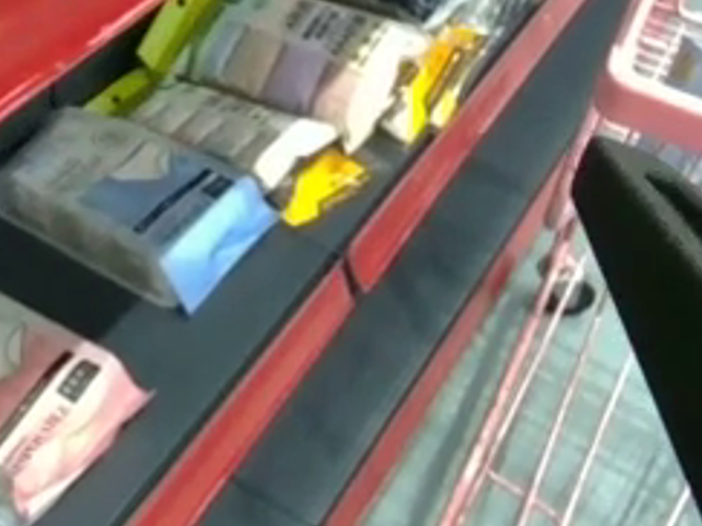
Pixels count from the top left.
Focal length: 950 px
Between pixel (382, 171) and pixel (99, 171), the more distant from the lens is pixel (382, 171).
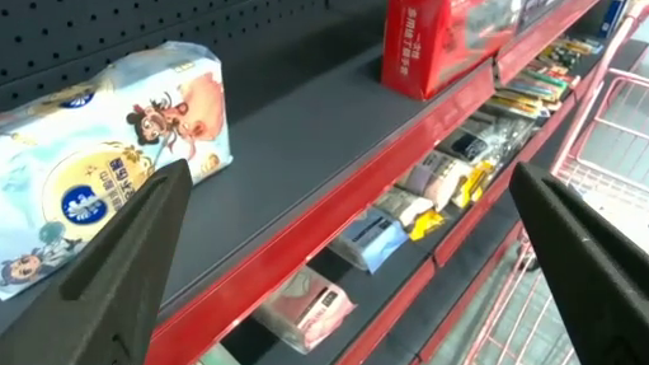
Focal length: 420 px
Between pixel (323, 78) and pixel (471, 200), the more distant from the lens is pixel (471, 200).
